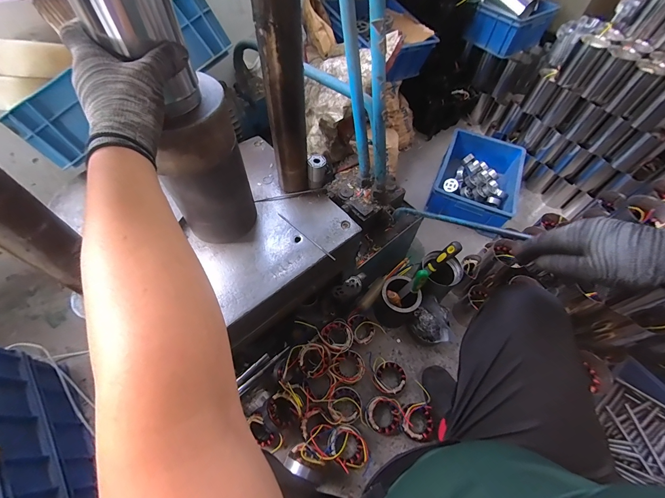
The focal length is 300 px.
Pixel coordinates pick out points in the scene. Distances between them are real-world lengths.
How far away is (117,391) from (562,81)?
4.776ft

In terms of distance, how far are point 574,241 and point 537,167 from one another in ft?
3.68

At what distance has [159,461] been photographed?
15.3cm

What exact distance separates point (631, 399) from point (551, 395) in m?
0.58

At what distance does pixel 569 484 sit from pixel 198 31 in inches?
35.81

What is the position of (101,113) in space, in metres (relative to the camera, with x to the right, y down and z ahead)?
(-0.219, -0.129, 0.283)

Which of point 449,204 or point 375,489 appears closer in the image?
point 375,489

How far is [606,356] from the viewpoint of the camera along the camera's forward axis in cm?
68.7

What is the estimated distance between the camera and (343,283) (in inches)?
29.72

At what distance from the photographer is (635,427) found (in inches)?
28.84

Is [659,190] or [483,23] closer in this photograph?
[659,190]

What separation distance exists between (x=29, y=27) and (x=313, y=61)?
65.0cm

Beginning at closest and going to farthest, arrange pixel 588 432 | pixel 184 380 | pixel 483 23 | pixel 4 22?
pixel 184 380, pixel 588 432, pixel 4 22, pixel 483 23

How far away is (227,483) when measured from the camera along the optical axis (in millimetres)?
162

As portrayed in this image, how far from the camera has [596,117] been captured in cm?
104.7

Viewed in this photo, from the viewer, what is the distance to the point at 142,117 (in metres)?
0.29

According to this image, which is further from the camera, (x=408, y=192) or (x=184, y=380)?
(x=408, y=192)

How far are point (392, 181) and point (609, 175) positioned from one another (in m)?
0.86

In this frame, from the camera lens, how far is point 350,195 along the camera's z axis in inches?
30.06

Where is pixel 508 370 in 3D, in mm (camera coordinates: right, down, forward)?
(281, 193, 474)

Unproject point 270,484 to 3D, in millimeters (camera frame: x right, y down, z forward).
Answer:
(-40, 152, 191)

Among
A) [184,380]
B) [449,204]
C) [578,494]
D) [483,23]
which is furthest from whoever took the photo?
[483,23]

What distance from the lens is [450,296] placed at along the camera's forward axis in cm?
101.5
